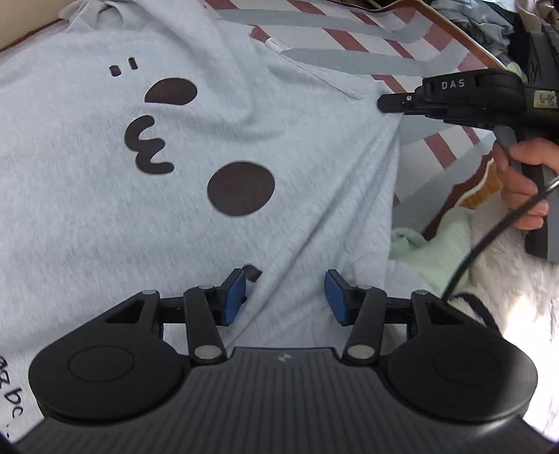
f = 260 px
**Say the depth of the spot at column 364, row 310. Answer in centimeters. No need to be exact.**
~8 centimeters

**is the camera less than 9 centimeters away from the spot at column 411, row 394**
Yes

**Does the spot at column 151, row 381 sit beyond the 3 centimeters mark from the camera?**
Yes

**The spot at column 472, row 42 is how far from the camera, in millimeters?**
~410 millimeters

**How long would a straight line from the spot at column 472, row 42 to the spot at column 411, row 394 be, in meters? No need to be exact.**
~0.77 meters

